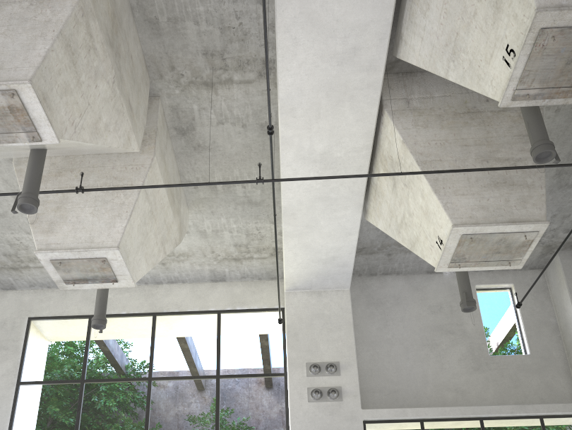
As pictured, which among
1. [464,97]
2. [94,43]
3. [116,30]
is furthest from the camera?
[464,97]

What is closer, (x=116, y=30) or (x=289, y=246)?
(x=116, y=30)

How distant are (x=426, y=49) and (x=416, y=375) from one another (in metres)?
7.62

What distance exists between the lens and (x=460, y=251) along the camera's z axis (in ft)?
27.6

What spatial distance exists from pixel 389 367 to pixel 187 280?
4994 millimetres

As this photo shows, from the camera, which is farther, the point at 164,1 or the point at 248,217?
the point at 248,217

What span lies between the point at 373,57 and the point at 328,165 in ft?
7.00

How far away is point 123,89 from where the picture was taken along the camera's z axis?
7.76 m

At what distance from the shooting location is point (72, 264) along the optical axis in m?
8.32

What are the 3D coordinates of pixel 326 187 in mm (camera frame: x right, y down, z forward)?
(671, -437, 10509)

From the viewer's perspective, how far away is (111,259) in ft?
27.2

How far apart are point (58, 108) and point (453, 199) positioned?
4921 millimetres

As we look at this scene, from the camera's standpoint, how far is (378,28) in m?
8.01

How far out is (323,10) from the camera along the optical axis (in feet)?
25.5

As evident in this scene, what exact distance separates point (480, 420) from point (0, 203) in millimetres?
10093

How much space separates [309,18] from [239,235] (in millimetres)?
5894

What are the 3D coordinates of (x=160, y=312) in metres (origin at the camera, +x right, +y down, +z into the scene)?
(-2.88, 2.22, 13.99)

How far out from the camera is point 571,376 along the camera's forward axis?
1298 centimetres

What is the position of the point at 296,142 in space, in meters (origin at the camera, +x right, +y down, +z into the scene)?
(0.16, -1.07, 9.59)

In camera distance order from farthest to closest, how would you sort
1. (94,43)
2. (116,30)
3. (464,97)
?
(464,97) → (116,30) → (94,43)

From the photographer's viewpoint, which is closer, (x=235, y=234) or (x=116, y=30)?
(x=116, y=30)

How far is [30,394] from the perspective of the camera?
23.5 meters

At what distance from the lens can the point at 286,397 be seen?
12.8 metres
